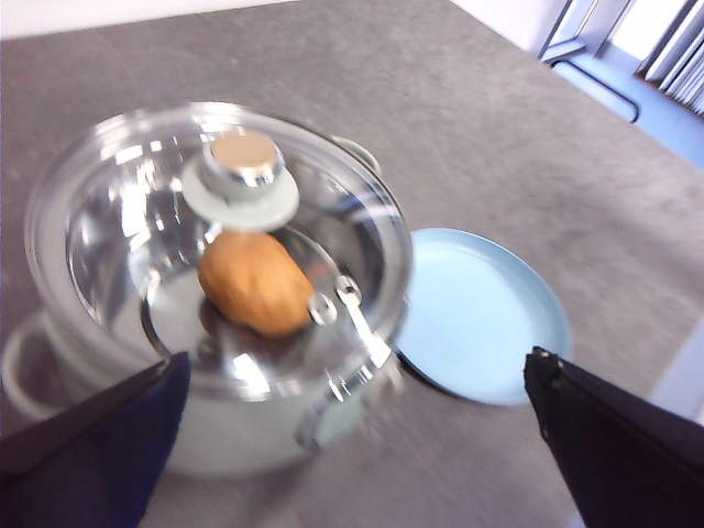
Moving the plate at (x=482, y=308) over to the lid at (x=118, y=241) requires a horizontal shift in the frame to the left.
Against the orange-brown potato at (x=250, y=277), in depth from the camera, the plate at (x=482, y=308) is farther.
To come in line with the gripper, the orange-brown potato at (x=250, y=277) has to travel across the image to the right.
